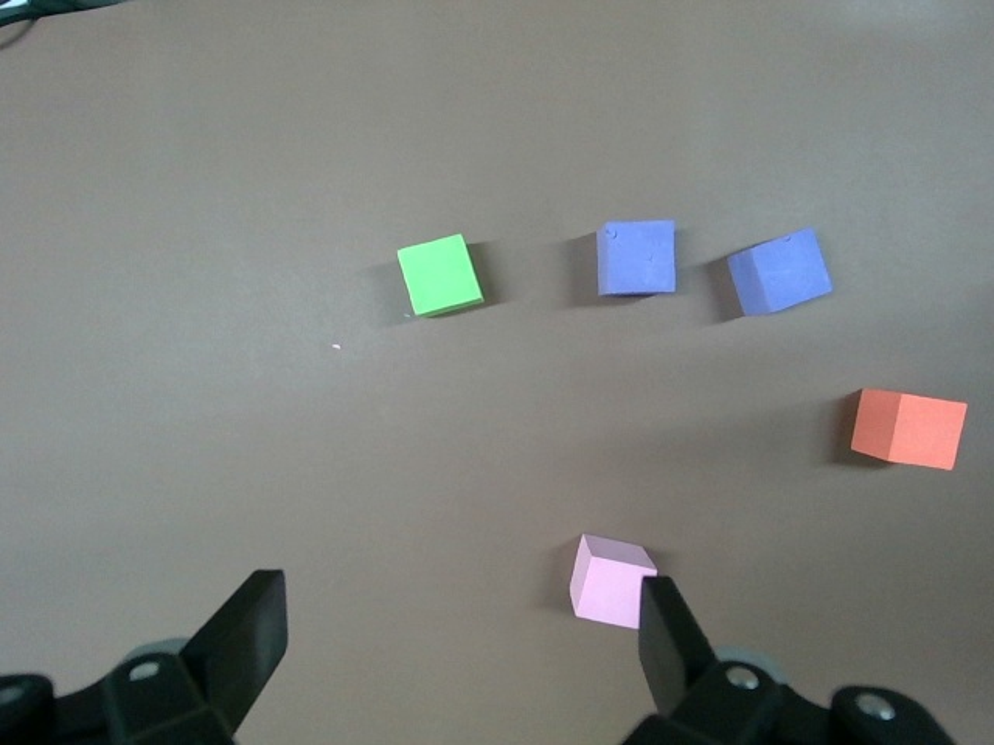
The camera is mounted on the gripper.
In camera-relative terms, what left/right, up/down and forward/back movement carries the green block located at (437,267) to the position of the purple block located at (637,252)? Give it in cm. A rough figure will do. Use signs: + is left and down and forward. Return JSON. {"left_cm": -17, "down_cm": -1, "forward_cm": 0}
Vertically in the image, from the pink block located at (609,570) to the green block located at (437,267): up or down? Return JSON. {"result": "up"}
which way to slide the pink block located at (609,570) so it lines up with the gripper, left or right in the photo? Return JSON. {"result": "left"}
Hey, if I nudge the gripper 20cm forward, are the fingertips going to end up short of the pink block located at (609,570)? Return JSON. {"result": true}
